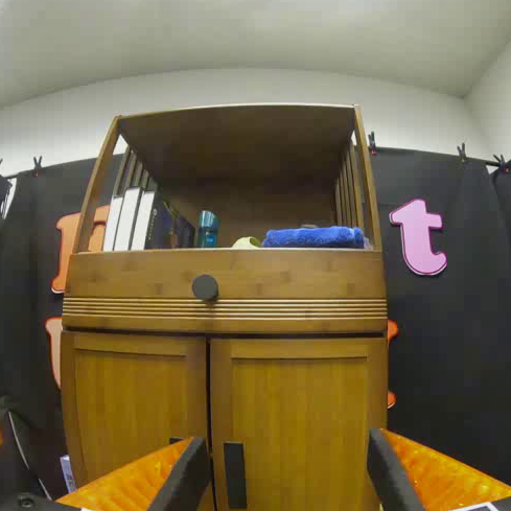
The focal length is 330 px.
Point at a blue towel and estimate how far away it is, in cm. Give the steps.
Position in the image: (333, 235)
Endpoints: (265, 237), (363, 237)
Span in the image = 363 − 265 = 98 px
True span ≈ 17.4 cm
Distance from the camera = focal length × true span ÷ span in the image = 330 × 17.4 ÷ 98 = 58.6 cm
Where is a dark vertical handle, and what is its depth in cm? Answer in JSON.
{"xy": [235, 481], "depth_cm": 42.8}
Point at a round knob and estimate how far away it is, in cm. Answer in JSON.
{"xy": [203, 284], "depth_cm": 48.1}
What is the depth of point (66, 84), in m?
1.737
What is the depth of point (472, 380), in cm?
88.3
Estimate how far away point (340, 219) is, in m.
0.884
